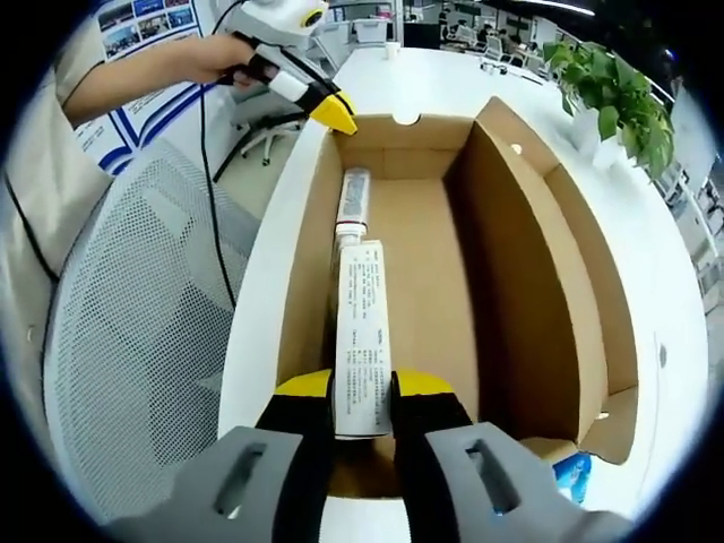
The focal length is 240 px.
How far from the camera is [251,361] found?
18.4 cm

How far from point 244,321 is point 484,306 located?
0.219m

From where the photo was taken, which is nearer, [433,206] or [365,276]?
[365,276]

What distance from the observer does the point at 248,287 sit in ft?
0.723

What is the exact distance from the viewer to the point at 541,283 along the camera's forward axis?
12.1 centimetres

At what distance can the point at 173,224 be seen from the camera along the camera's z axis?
6.87 inches

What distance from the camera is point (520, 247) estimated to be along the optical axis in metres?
0.145

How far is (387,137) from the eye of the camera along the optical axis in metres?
0.224

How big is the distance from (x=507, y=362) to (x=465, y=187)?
0.182 meters

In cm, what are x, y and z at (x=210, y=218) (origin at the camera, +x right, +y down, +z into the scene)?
(-16.4, -5.2, 21.5)

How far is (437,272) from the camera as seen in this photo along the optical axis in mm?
210

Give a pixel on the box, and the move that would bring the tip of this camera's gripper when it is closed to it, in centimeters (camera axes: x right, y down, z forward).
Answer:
(498, 260), offset (10.1, -6.1, 4.9)

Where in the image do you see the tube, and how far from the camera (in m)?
(354, 197), 0.224 m

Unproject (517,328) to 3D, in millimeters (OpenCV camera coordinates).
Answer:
(111, 44, 142)

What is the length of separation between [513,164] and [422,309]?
0.496ft

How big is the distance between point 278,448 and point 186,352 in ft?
0.675

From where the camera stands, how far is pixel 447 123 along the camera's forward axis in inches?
8.00

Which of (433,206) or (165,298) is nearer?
(165,298)

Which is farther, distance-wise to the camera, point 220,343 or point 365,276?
point 220,343
